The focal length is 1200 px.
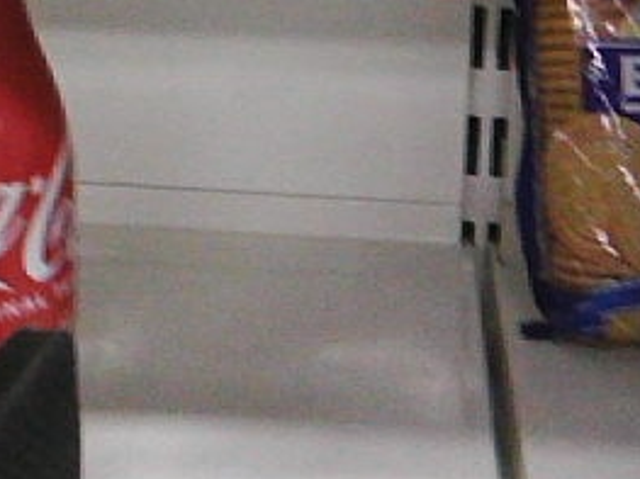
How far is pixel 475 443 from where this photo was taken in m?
0.38

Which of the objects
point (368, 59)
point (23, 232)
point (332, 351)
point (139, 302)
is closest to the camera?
point (23, 232)

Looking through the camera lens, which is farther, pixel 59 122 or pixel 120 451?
pixel 120 451

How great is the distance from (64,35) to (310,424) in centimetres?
22.7

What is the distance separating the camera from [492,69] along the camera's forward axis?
512 mm

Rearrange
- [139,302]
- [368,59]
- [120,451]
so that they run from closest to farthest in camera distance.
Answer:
[120,451], [139,302], [368,59]

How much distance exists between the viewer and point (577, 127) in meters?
0.42

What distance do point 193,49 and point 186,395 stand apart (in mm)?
177

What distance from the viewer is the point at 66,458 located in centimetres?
11.4

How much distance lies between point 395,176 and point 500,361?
12.8 cm

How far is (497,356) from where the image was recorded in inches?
17.14

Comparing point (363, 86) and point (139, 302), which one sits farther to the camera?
point (363, 86)

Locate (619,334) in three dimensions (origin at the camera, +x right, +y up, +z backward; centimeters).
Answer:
(10.5, -3.3, -42.4)

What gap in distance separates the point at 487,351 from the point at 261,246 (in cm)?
13.0

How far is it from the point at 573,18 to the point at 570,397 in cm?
13.2

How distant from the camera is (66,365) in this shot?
11.2 cm

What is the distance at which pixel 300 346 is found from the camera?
1.439 feet

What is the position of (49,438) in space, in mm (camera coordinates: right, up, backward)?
(-24, -17, -109)

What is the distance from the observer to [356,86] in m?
0.52

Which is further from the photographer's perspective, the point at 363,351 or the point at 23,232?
the point at 363,351

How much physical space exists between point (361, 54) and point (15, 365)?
0.42m

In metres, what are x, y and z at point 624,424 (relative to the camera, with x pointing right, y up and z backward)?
(0.097, -0.059, -0.388)

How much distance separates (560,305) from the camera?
434 millimetres
